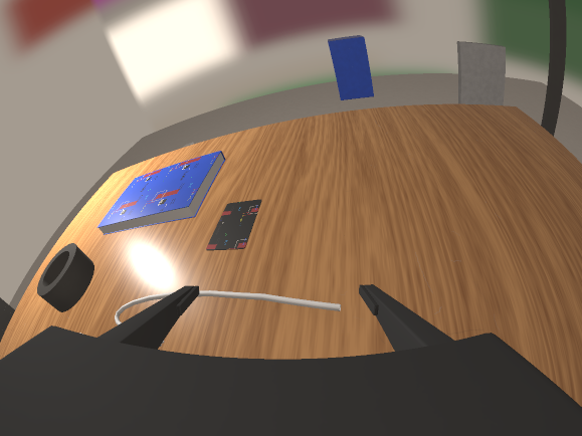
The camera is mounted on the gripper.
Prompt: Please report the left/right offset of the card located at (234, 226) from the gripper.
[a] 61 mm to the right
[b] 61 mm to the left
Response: b

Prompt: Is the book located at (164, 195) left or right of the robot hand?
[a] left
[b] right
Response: a

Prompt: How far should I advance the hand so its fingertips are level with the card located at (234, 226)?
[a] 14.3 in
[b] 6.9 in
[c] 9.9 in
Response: b

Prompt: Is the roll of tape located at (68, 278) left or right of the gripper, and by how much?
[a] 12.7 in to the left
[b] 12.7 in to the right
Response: a

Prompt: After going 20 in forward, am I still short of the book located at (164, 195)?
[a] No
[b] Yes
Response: a

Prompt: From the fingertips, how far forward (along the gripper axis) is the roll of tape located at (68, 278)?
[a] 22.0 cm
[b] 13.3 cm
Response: b

